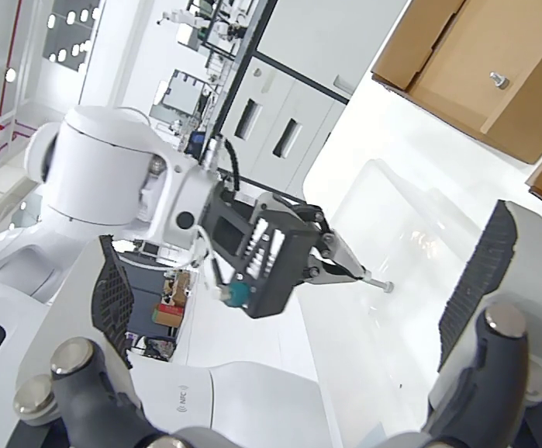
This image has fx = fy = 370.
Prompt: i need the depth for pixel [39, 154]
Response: Relative to the camera, pixel [39, 154] sits at a depth of 30.7 cm.

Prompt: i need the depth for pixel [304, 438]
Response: Relative to the camera, pixel [304, 438] sits at a depth of 47.4 cm.

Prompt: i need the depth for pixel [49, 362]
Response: Relative to the camera, pixel [49, 362] sits at a depth of 8.5 cm.

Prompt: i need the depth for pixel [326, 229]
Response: Relative to the camera, pixel [326, 229] sits at a depth of 33.5 cm.

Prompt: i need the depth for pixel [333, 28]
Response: Relative to the camera, pixel [333, 28] sits at a depth of 100.0 cm.

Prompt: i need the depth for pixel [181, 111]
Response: Relative to the camera, pixel [181, 111] sits at a depth of 540.6 cm.

